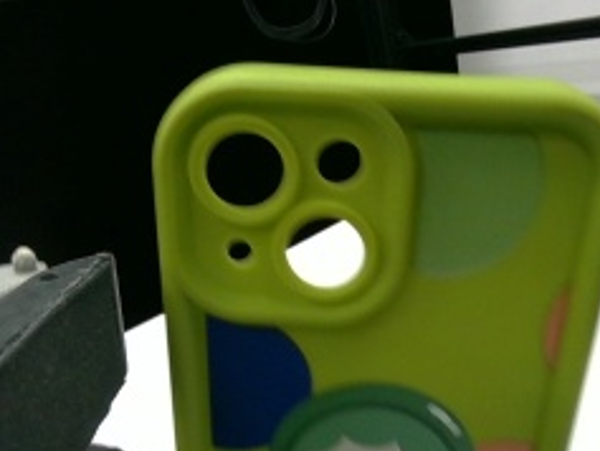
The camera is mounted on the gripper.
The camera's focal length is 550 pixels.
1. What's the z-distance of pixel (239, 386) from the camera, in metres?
Pixel (239, 386) sits about 0.088 metres away.
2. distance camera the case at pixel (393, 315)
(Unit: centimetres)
Somewhere near 8.0 centimetres.
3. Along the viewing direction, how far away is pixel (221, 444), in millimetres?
About 92 millimetres.
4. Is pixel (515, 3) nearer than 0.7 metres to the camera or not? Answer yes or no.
No
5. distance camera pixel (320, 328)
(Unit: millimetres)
82 millimetres from the camera.
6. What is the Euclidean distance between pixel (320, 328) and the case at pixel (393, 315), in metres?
0.011 metres or so.
